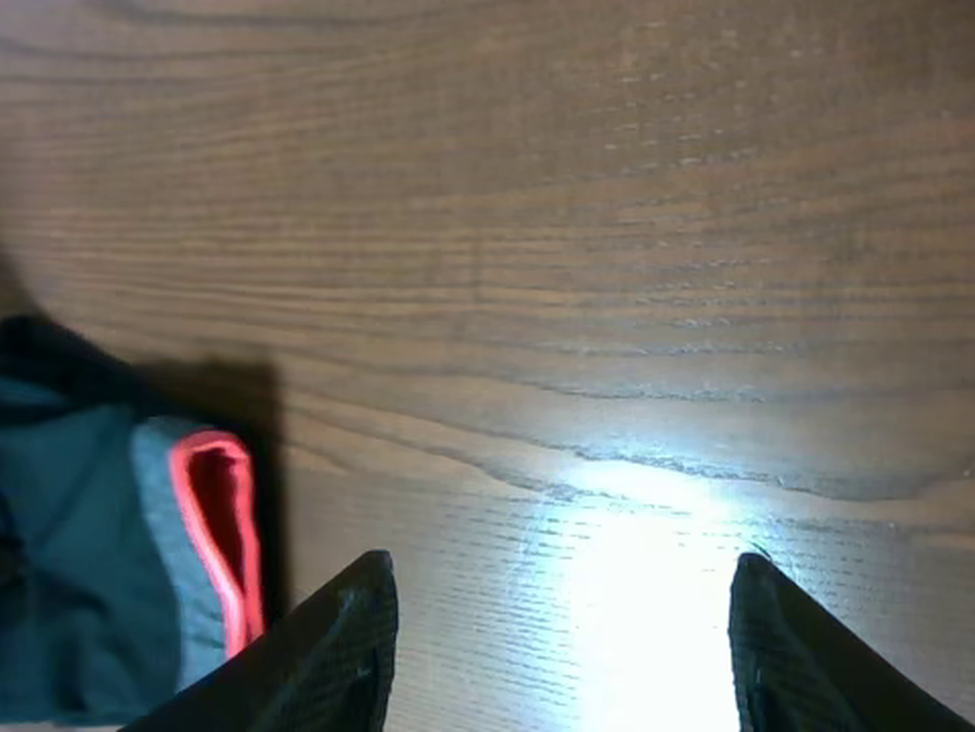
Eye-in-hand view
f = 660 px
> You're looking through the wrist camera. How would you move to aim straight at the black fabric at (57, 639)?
30 centimeters to the left and 23 centimeters down to line up with the black fabric at (57, 639).
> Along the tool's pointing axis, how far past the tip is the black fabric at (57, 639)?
Something like 20 centimeters.
